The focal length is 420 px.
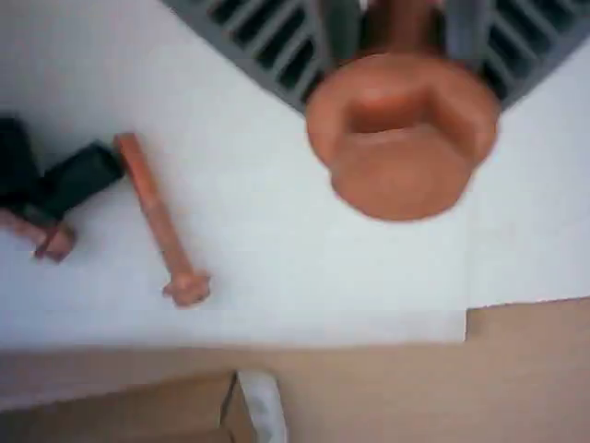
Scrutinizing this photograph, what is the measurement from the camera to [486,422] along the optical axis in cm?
28.3

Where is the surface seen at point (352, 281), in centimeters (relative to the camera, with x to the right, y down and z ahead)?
(3.9, 4.1, 28.1)

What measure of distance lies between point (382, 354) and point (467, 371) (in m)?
0.061

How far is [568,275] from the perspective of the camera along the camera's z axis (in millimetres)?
283

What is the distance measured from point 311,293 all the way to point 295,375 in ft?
0.197

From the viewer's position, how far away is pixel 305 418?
0.286 meters

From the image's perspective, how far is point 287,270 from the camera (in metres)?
0.280

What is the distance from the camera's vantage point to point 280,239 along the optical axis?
279 mm

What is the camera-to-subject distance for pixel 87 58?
0.258m

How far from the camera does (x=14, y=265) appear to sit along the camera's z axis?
0.284 metres

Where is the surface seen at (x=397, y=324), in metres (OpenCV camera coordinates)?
(0.070, 0.070, 0.284)

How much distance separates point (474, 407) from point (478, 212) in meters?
0.133

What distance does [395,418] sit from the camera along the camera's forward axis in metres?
0.286

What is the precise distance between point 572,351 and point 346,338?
0.159 m
